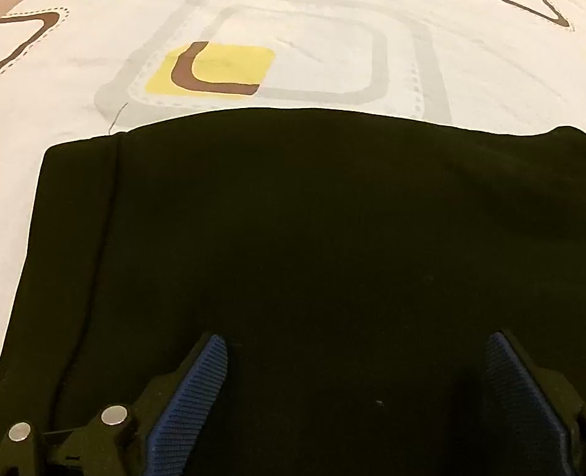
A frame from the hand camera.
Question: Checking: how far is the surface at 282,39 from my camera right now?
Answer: around 27.9 centimeters

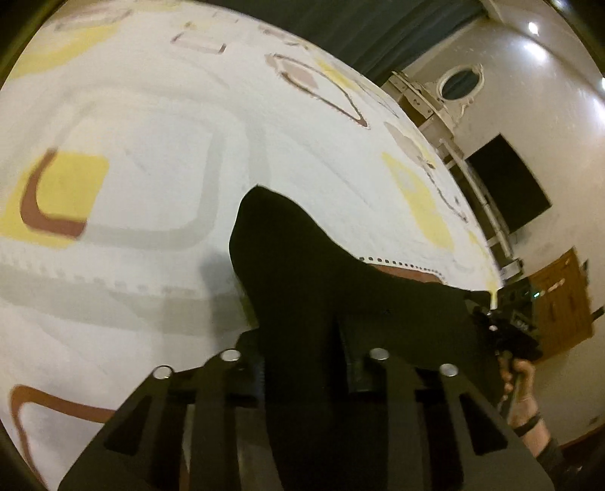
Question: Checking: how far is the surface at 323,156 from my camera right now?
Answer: around 26.7 centimeters

